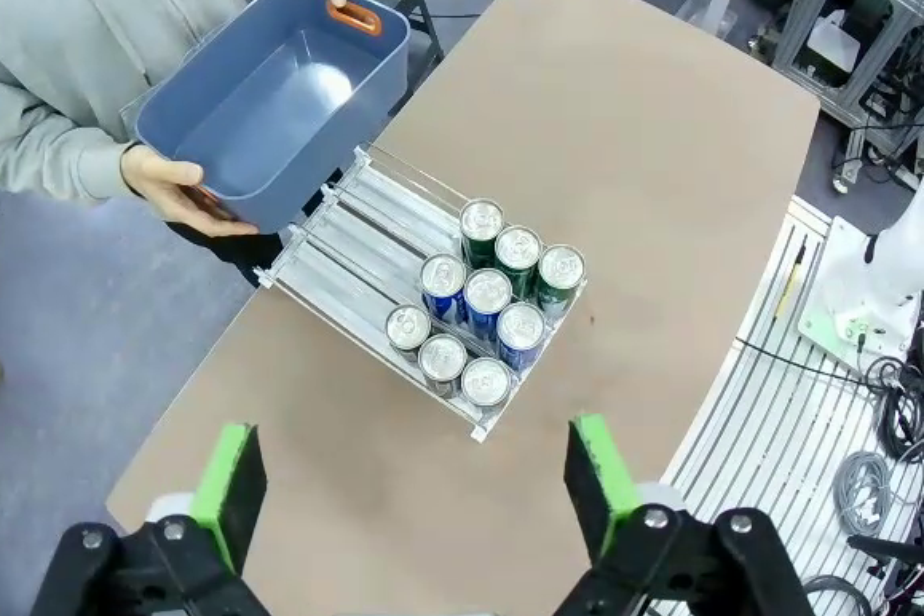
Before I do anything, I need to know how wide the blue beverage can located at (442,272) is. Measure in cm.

4.5 cm

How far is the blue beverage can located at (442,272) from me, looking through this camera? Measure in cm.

62.5 cm

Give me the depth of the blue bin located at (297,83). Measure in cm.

67.4 cm

